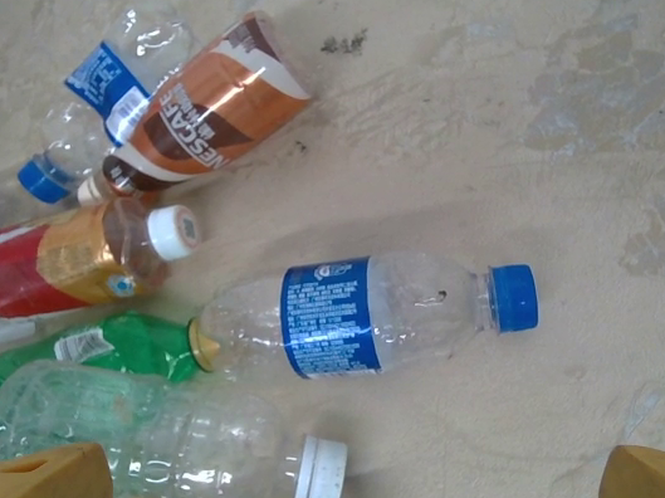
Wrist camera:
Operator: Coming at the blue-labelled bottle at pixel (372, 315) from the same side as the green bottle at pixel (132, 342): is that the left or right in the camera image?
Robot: left
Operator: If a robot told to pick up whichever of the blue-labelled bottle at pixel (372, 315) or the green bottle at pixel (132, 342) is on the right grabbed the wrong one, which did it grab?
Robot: the green bottle
